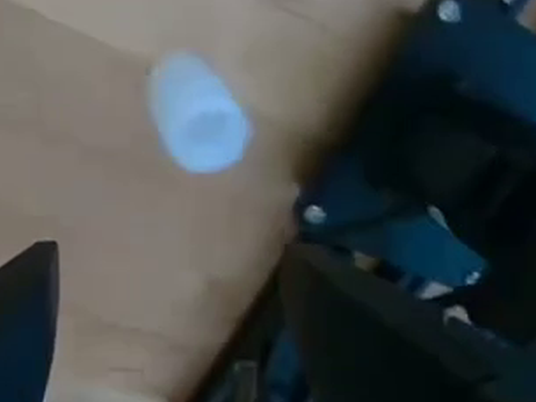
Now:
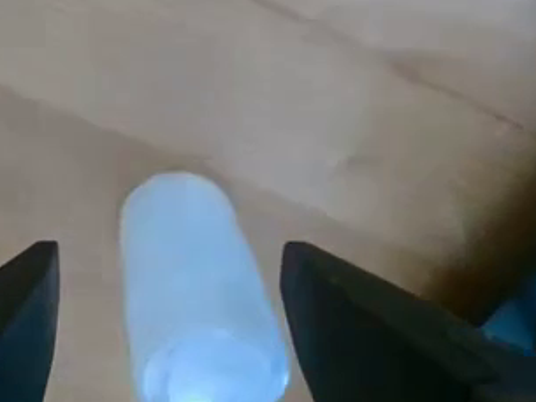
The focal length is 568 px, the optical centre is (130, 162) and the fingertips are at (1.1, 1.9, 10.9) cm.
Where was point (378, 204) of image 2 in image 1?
[266, 92]
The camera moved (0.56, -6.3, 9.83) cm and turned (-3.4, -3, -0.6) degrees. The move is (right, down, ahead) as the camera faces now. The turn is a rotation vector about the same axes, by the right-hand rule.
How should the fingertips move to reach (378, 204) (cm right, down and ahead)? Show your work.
Match in image 1: (266, 92)
Lens distortion: small
Without the rotation = (266, 92) rotated by (3.4, 3, 0.6) degrees = (300, 58)
Disparity in y = 58 - 204 = -146 px
Pixels from centre = 58 - 162 = -104 px
Depth = (focal length * move down - pixels from centre * move ahead) / disparity = (568 * (-6.3) - (-104) * 9.83) / (-146) = (-3578.4 - (-1022.32)) / (-146) = -2556.08 / (-146) = 17.5 cm
Right of the camera = (x - centre x) * depth / focal length = (378 - 130) * 17.5 / 568 = 7.6 cm
Down from the camera = (y - centre y) * depth / focal length = (204 - 162) * 17.5 / 568 = 1.3 cm
Offset = (right, down, depth) - fingertips = (7.6, 1.3, 17.5) - (1.1, 1.9, 10.9) = (6.5, -0.6, 6.6) cm
Would the fingertips close on that exact spot? no
